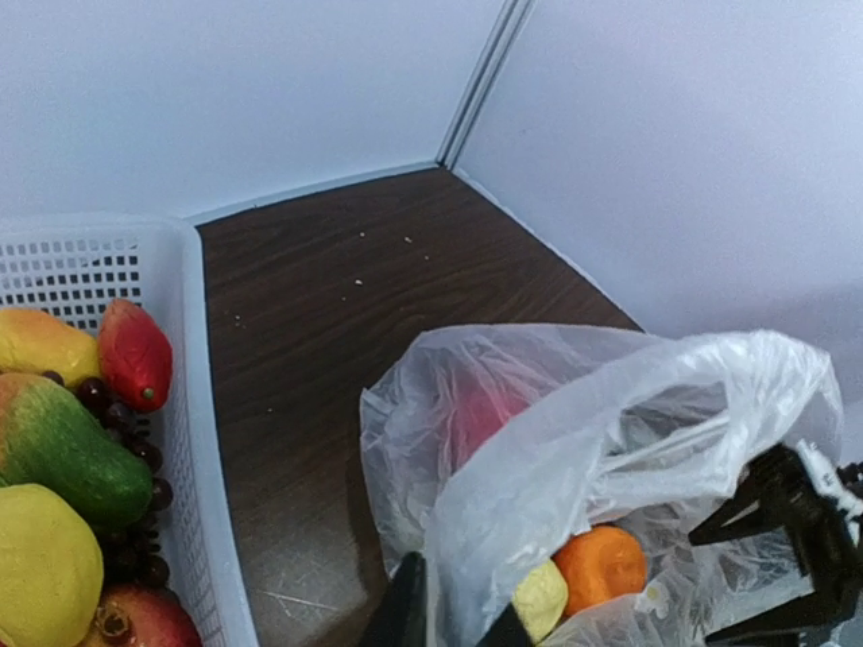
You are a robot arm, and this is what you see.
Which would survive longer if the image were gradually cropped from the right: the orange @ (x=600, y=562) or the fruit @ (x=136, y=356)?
The fruit
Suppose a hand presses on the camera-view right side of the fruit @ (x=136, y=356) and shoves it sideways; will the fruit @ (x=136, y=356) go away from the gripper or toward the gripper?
Away from the gripper
